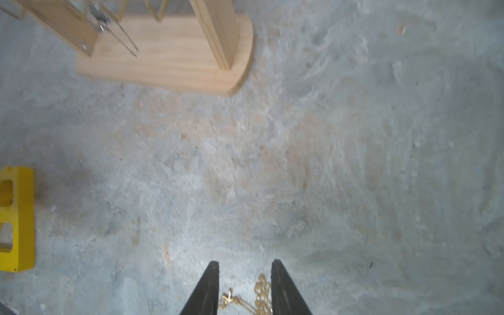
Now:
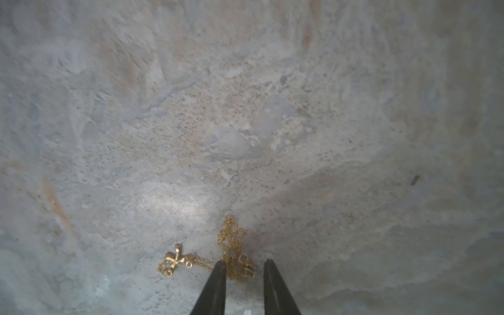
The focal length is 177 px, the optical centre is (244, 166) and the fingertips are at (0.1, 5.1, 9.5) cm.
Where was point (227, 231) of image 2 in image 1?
[260, 283]
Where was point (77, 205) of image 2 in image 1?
[178, 255]
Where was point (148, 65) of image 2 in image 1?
[229, 189]
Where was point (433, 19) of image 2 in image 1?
[365, 183]
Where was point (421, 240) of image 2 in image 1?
[382, 307]
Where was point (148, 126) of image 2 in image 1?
[224, 217]
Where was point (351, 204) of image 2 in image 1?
[334, 275]
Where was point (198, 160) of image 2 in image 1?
[247, 238]
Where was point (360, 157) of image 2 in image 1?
[337, 247]
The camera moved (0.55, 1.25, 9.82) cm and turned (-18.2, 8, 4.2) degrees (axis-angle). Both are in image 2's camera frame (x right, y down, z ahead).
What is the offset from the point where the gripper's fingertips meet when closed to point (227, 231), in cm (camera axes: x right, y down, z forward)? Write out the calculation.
Same point in image 1: (260, 283)
Lens distortion: small, but non-square pixels can throw off triangulation
Depth ~ 10.1 cm
Right of the camera ~ -1.0 cm
Down from the camera ~ 3.4 cm
From the fingertips = (right, down, depth) - fingertips = (-1.0, 3.4, 10.1) - (0.1, 5.1, 9.5) = (-1.1, -1.7, 0.6) cm
If I closed now, would that point be between the fingertips? maybe
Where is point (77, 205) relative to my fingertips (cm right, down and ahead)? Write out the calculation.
Same point in image 1: (178, 255)
Lens distortion: small
With the camera's turn undone = (178, 255) rotated by (18.2, -8, -4.2) degrees = (161, 201)
Parallax in x = 161 - 77 = 84 px
Pixels from centre = 161 - 244 = -83 px
Depth = (focal length * move right - pixels from centre * move ahead) / parallax = (177 * 0.55 - (-83) * 9.82) / 84 = (97.35 - (-815.06)) / 84 = 912.41 / 84 = 10.9 cm
Right of the camera ~ -10.3 cm
Down from the camera ~ 2.2 cm
From the fingertips = (right, down, depth) - fingertips = (-10.3, 2.2, 10.9) - (0.1, 5.1, 9.5) = (-10.4, -2.9, 1.4) cm
If I closed now, would that point be between the fingertips? no
